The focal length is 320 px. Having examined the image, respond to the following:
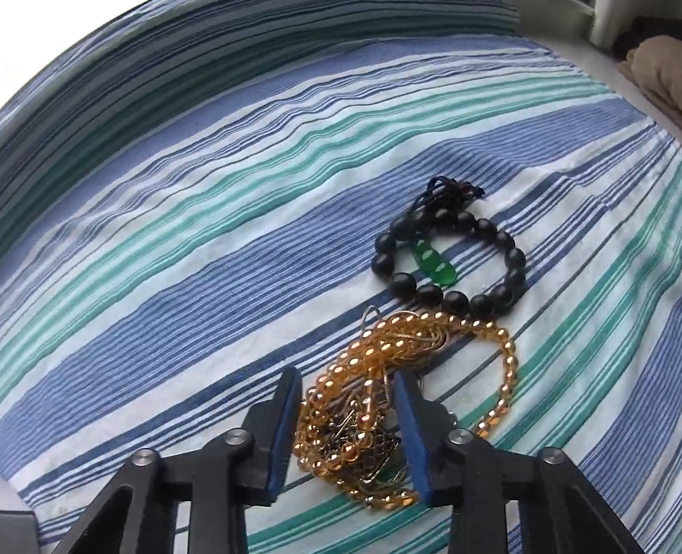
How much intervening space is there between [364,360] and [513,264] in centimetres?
9.3

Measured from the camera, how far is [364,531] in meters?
0.10

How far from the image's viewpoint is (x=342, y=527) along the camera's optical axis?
102 mm

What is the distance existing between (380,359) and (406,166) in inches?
5.05

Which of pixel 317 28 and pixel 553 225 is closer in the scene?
pixel 553 225

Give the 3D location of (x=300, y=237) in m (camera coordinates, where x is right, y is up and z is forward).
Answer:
(-0.023, 0.022, 0.173)

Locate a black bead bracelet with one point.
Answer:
(450,263)

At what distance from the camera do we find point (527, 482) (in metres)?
0.06

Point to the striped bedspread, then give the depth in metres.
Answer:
[194, 243], 0.179 metres

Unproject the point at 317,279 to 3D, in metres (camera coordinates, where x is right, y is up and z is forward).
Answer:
(-0.012, -0.001, 0.159)

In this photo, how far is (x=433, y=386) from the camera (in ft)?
0.42

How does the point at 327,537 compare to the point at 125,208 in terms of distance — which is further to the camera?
the point at 125,208

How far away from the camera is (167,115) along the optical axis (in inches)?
10.58

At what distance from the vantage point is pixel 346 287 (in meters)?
0.16

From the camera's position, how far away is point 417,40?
1.039 ft

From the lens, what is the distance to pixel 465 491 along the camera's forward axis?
0.178ft

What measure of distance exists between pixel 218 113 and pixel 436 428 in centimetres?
29.9

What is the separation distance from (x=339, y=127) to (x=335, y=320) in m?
0.15

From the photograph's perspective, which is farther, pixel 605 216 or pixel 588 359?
pixel 605 216
